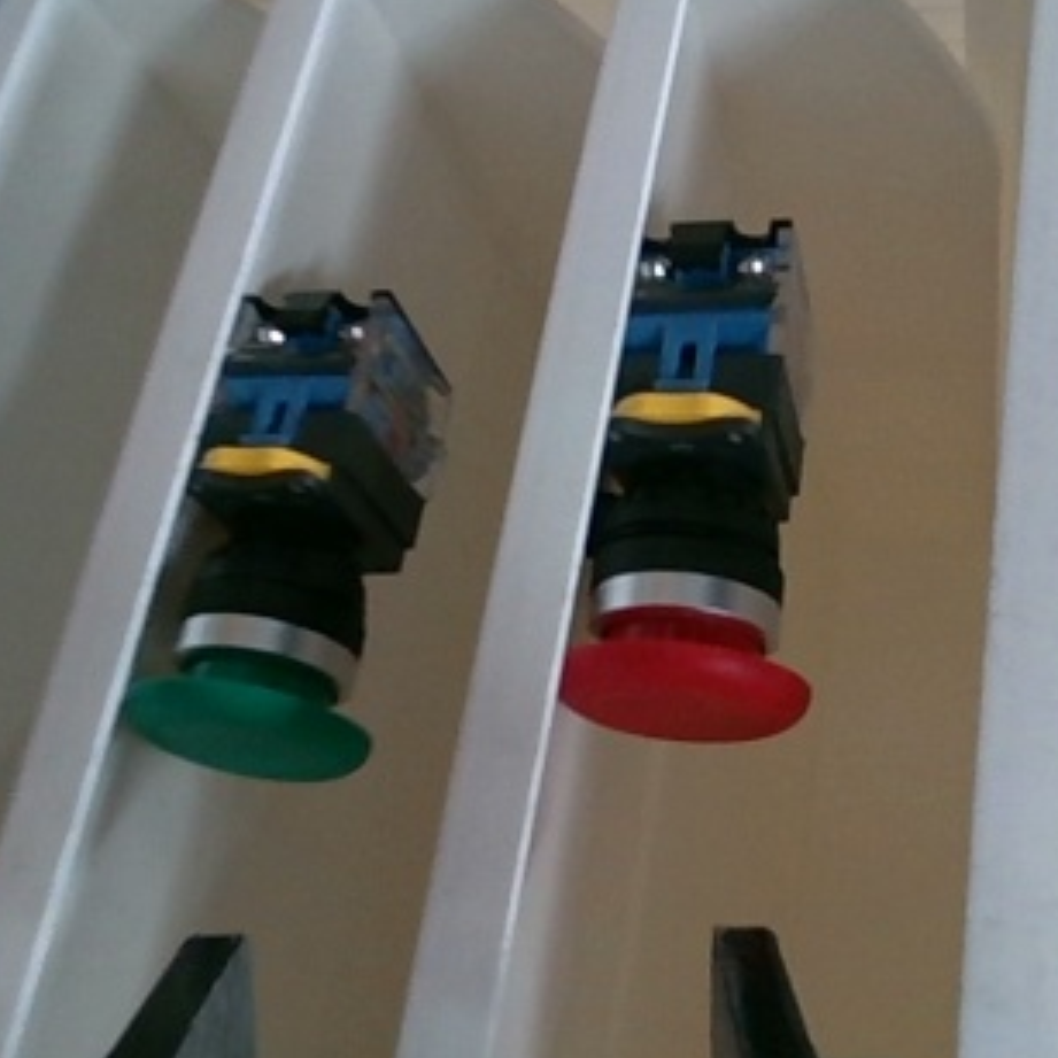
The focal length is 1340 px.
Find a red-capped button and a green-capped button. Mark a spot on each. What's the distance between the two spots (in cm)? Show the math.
Red-capped button: pixel (687, 560), depth: about 19.2 cm
Green-capped button: pixel (270, 601), depth: about 20.5 cm
Difference across the image: about 6.3 cm
Depth difference = 20.5 - 19.2 = 1.3 cm
Straight-line distance = sqrt(difference across the image^2 + depth difference^2) = sqrt(6.3^2 + 1.3^2) = 6.4 cm
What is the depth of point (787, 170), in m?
0.281
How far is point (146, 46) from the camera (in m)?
0.285
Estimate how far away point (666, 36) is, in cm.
21.6
